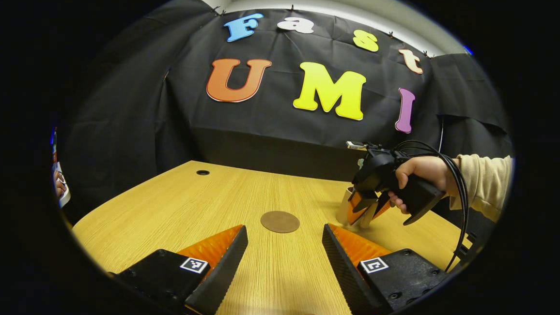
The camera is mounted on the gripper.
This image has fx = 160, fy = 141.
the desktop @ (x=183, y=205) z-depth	28.7 centimeters
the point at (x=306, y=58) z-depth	61.2 centimeters
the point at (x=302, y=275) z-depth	16.1 centimeters
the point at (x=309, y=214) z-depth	35.8 centimeters
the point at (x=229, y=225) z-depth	26.4 centimeters
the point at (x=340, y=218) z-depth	33.0 centimeters
